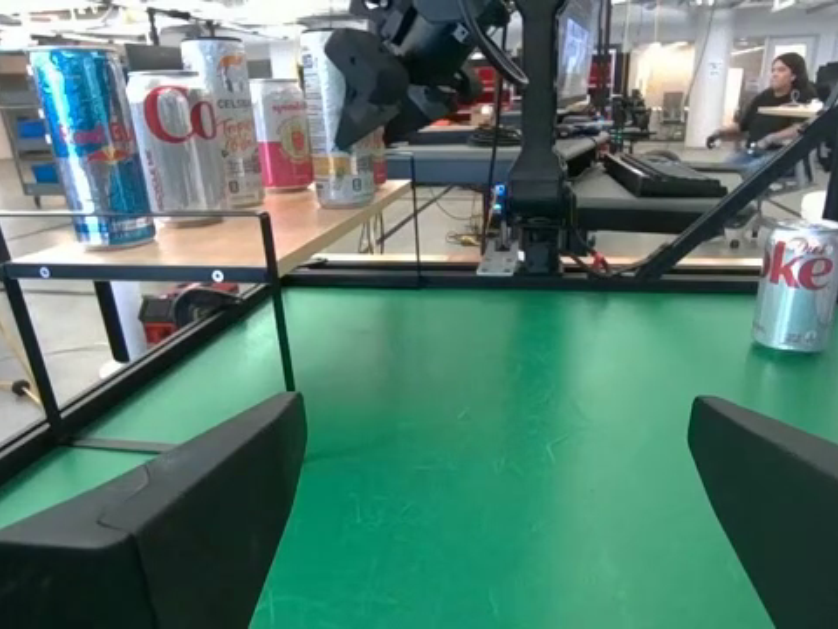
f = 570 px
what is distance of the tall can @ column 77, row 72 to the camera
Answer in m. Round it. 0.36 metres
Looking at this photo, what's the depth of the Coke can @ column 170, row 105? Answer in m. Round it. 0.44 metres
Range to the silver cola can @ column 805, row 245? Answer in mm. 514 millimetres
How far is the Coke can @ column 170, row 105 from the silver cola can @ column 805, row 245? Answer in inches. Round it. 22 inches
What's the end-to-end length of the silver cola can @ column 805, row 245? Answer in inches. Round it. 5 inches
